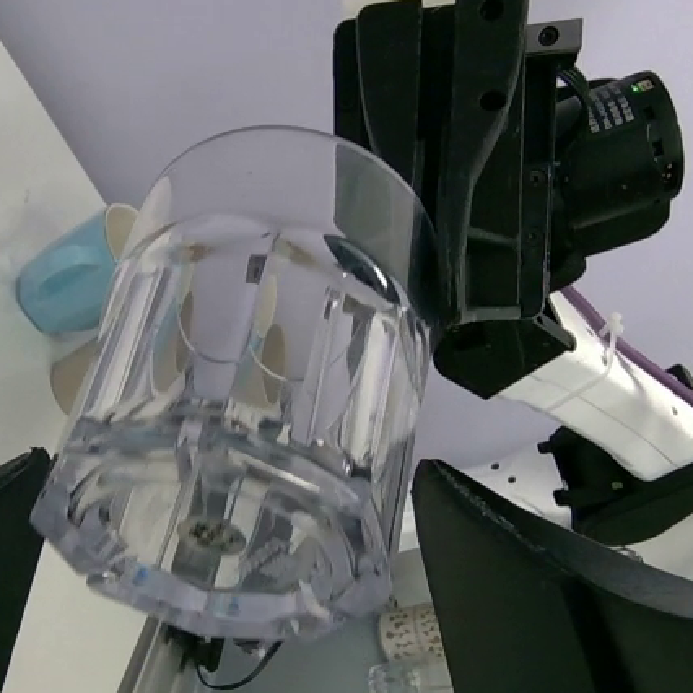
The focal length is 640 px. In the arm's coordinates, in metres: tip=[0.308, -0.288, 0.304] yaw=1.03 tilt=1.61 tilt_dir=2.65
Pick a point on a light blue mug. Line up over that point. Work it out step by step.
Light blue mug: at (65, 283)
Spot straight below the gripper: (230, 468)
Error right in the image ≈ 0.075 m, ignoring height (the point only appears left of the landing spot because of the viewpoint)
Error up in the image ≈ 0.312 m
Image right, in the arm's axes = (cos(yaw), sin(yaw)) = (cos(1.03), sin(1.03)) = (0.515, 0.857)
Image up, in the arm's axes = (-sin(yaw), cos(yaw)) = (-0.857, 0.515)
Move = error right × image right + error up × image up = 0.075 × (0.515, 0.857) + 0.312 × (-0.857, 0.515) = (-0.229, 0.225) m
New position = tip + move = (0.308, -0.288) + (-0.229, 0.225) = (0.079, -0.063) m
Length of the move = √((-0.229)² + 0.225²) = 0.321 m
Already lined up (within 0.02 m)? 0.321 ≥ 0.02, so no
